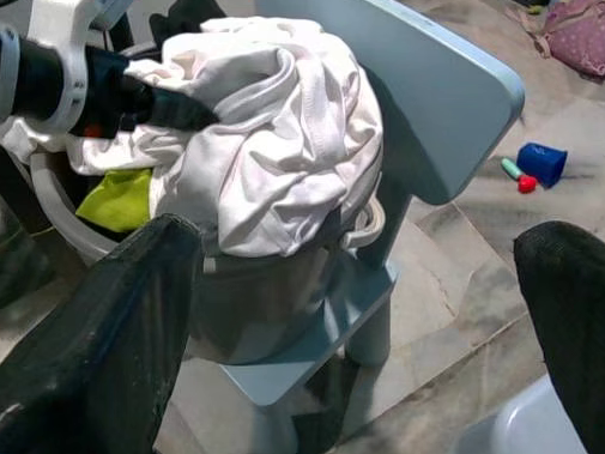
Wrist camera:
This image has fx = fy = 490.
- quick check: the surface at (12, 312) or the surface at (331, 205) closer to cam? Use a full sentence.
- Comparing how far the surface at (12, 312) and the surface at (331, 205) are from the camera, the nearer is the surface at (331, 205).
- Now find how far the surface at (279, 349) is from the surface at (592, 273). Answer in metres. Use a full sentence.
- The direct distance between the surface at (592, 273) and the surface at (279, 349) works out to 0.62 meters.
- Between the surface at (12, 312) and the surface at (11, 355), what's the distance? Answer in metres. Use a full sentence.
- The distance from the surface at (12, 312) to the surface at (11, 355) is 1.14 meters.
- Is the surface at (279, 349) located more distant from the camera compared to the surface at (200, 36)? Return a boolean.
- true
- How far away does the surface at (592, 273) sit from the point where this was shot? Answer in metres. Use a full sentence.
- The distance from the camera to the surface at (592, 273) comes out to 0.07 meters.
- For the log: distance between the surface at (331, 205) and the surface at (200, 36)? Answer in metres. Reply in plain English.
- Straight-line distance, the surface at (331, 205) to the surface at (200, 36): 0.24 meters.
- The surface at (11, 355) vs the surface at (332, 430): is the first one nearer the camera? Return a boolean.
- true
